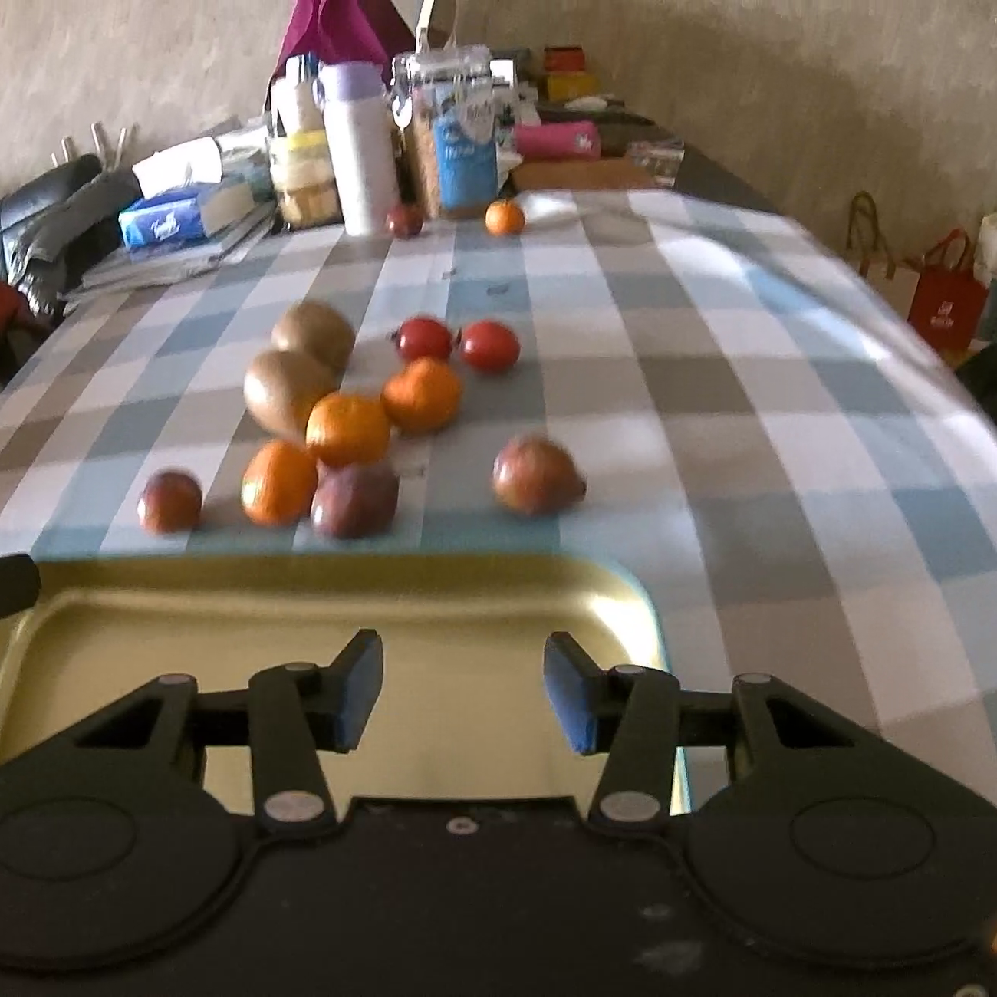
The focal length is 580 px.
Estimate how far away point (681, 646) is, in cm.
21.6
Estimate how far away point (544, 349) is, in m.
0.370
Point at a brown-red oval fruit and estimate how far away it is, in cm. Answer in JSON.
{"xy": [172, 500], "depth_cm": 26.8}
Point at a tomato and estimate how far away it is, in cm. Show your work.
Pixel: (487, 344)
Edge pixels: (459, 347), (520, 347)
Size in pixels = 520 - 459 = 61 px
Physical size ~ 3.7 cm
Depth = focal length * physical size / size in pixels = 580 * 3.7 / 61 = 35.2 cm
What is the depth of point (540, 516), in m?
0.271
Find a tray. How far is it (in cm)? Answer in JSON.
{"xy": [461, 722], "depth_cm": 20.3}
